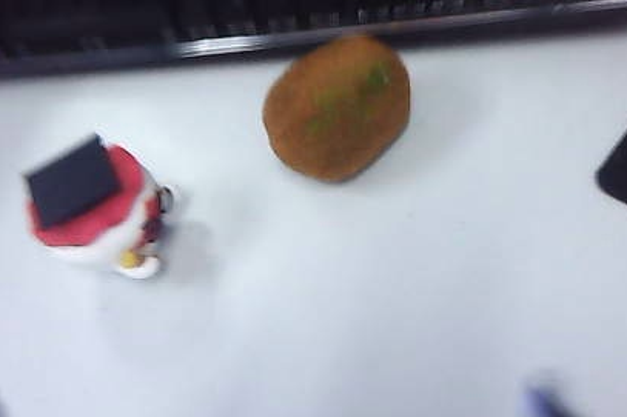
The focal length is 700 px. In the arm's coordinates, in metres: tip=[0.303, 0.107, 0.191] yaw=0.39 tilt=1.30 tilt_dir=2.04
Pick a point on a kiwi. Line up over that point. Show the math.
Kiwi: pixel (338, 106)
Spot straight below the gripper: below the image
Error right in the image ≈ -0.021 m
Error up in the image ≈ 0.167 m
Image right, in the arm's axes = (cos(yaw), sin(yaw)) = (cos(0.39), sin(0.39)) = (0.925, 0.380)
Image up, in the arm's axes = (-sin(yaw), cos(yaw)) = (-0.380, 0.925)
Move = error right × image right + error up × image up = -0.021 × (0.925, 0.380) + 0.167 × (-0.380, 0.925) = (-0.083, 0.146) m
New position = tip + move = (0.303, 0.107) + (-0.083, 0.146) = (0.220, 0.253) m
Distance to move = √((-0.083)² + 0.146²) = 0.168 m
Lined up to begin with (within 0.02 m)? 0.168 ≥ 0.02, so no
